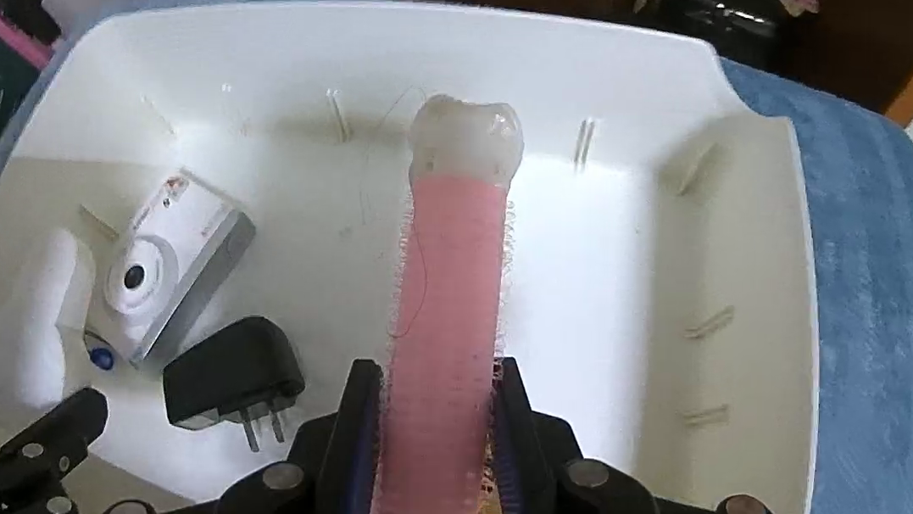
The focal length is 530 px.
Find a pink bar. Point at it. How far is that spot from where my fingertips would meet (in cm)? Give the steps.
Where the fingertips would meet: at (439, 383), depth ≈ 12.9 cm
Pink bar: at (437, 411), depth ≈ 10.6 cm
Ahead = object depth − fingertip depth = 10.6 − 12.9 = -2.3 cm
Right of the fingertips ≈ 0.0 cm
Down from the fingertips ≈ 0.0 cm
Total distance = √(ahead² + right² + down²) = √((-2.3)² + 0.0² + 0.0²) = 2.3 cm
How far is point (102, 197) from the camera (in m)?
0.232
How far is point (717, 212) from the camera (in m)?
0.193
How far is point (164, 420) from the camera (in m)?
0.204
